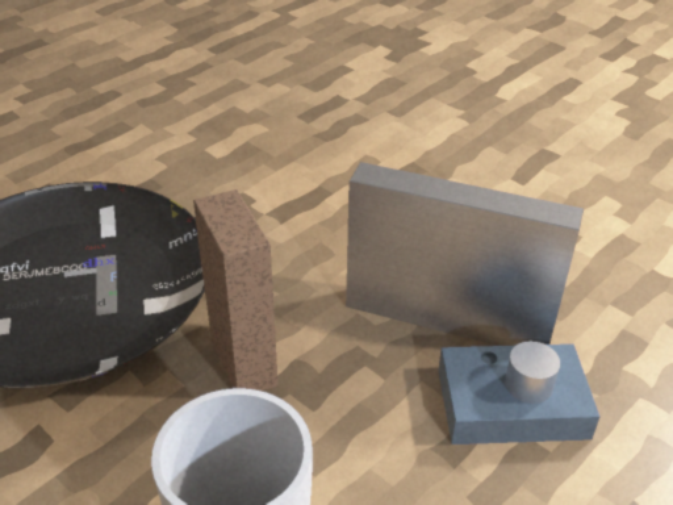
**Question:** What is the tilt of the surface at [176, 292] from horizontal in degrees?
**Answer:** 21

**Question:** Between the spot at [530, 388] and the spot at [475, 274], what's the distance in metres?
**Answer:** 0.095

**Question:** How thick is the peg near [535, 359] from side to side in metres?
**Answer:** 0.034

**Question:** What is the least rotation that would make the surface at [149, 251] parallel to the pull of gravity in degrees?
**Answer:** 90

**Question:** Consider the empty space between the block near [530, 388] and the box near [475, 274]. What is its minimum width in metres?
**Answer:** 0.009

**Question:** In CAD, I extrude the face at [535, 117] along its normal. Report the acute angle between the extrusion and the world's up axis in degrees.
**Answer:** 0

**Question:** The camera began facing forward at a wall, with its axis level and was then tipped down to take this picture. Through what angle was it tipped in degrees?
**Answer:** 41

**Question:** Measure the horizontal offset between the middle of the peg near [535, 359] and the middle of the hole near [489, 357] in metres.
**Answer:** 0.035

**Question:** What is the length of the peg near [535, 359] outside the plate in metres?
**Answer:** 0.026

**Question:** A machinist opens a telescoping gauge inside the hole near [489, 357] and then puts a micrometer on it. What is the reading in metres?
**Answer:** 0.012

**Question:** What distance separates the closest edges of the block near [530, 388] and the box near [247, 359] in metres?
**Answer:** 0.122

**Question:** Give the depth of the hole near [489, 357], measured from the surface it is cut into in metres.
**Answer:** 0.005

